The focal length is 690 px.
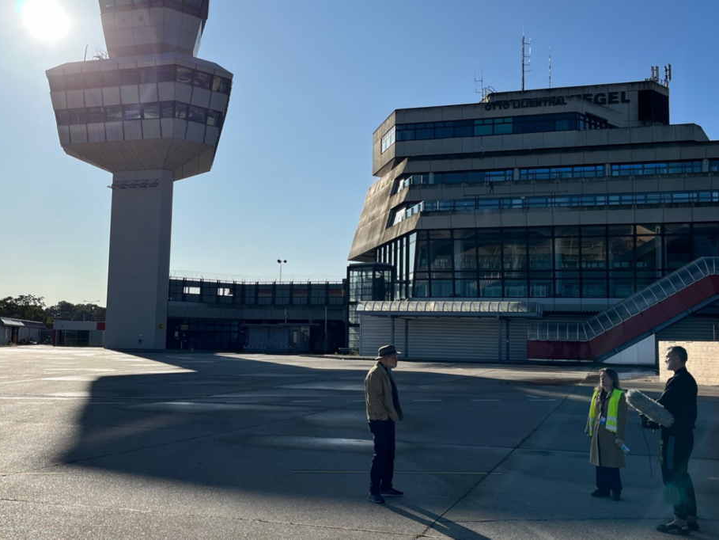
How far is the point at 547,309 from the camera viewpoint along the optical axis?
47.9 metres

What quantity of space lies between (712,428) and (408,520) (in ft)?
30.6

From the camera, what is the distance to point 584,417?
631 inches

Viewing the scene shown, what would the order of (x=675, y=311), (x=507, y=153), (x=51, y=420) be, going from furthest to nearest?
(x=507, y=153)
(x=675, y=311)
(x=51, y=420)

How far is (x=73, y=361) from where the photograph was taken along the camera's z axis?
40522 mm

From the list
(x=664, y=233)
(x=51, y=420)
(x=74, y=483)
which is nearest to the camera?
(x=74, y=483)

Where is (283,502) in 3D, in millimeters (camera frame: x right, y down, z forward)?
(-916, 2802, 8281)

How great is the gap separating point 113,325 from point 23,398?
1939 inches

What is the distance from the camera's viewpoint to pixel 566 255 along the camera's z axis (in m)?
48.5

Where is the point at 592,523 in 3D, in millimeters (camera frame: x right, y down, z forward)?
(2533, 2761, 7474)

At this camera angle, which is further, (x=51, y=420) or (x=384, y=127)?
(x=384, y=127)

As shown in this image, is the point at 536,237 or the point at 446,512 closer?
the point at 446,512

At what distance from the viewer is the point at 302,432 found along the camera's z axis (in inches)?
534

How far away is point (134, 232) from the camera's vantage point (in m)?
66.3

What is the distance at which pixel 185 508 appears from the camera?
26.1 feet

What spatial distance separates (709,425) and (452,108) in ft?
153

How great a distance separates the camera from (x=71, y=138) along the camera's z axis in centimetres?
6480

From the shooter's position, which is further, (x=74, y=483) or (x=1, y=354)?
(x=1, y=354)

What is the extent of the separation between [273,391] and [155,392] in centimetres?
375

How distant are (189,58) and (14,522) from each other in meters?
60.0

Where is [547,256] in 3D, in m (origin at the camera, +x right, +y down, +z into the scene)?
(13.37, -0.98, 48.73)

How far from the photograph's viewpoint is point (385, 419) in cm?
865

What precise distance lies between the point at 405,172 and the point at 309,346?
29.4 m
